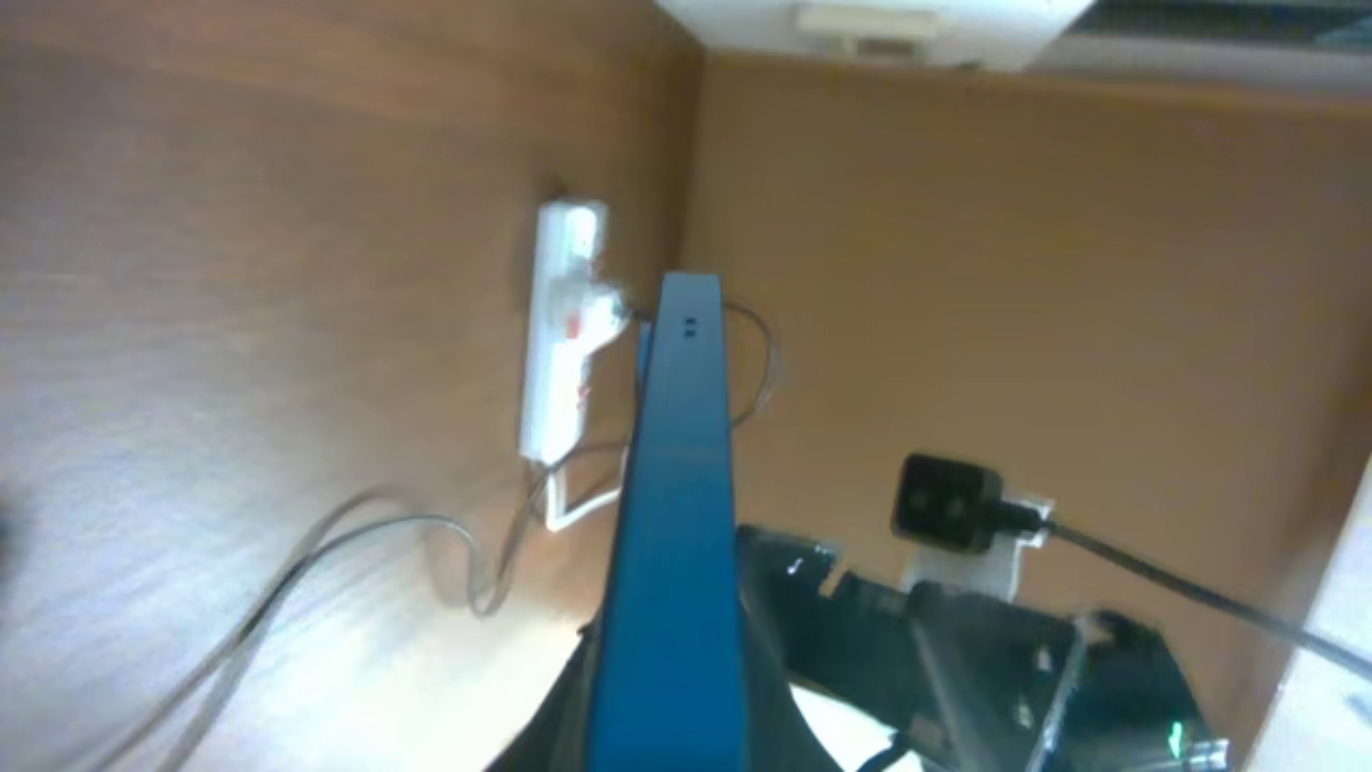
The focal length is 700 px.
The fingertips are 236 millimeters off the work surface.
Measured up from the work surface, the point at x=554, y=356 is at 23 millimeters.
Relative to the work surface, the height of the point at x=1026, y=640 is 330 millimeters.
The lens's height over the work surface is 252 millimeters.
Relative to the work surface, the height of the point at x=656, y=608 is 235 millimeters.
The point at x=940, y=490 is 300 millimeters above the work surface.
